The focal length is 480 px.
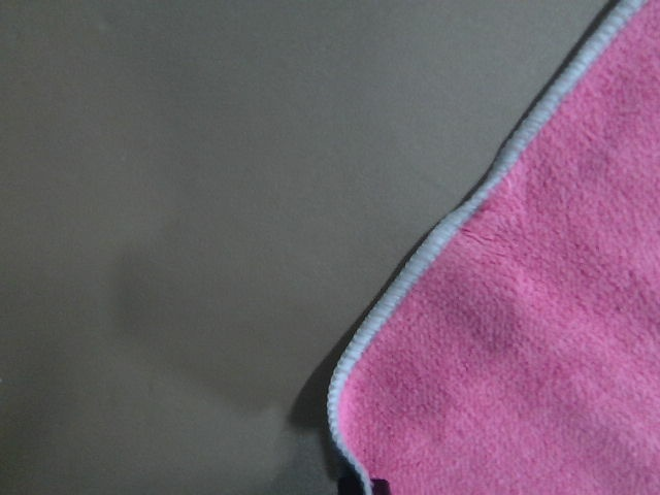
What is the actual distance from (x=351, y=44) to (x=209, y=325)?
0.354ft

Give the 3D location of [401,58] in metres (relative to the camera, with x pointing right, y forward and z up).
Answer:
(0.024, 0.162, 0.065)

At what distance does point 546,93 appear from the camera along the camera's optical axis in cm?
16.2

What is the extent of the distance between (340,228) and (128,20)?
10.1cm

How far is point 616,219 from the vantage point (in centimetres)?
16.3

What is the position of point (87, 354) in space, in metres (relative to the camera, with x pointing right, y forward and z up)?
(-0.086, 0.169, -0.037)

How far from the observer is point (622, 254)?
162 mm

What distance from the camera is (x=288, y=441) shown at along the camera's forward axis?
0.561 feet

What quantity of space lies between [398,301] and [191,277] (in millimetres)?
73

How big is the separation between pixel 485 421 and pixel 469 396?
0.01 m

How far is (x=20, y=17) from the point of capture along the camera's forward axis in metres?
0.16

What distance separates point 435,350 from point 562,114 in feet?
0.30

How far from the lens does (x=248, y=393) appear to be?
0.558 ft

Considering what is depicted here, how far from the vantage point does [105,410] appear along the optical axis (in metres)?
0.17

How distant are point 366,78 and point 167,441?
14.5 centimetres

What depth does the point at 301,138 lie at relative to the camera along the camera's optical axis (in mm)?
164

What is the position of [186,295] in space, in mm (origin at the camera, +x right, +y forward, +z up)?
(-51, 168, -16)

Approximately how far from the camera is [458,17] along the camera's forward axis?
0.16 meters
